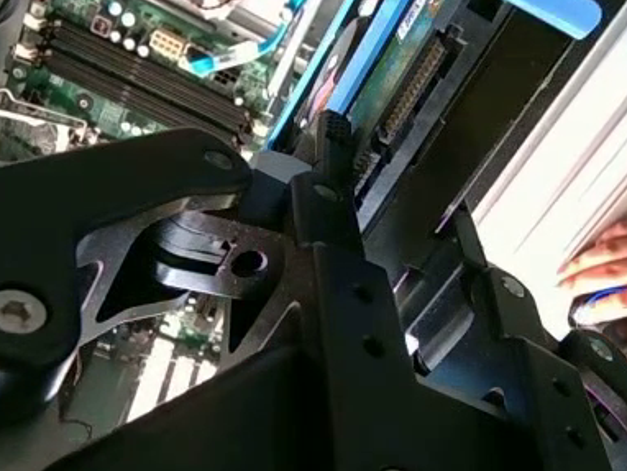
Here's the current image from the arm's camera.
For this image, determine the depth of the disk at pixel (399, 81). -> Around 14.3 centimetres
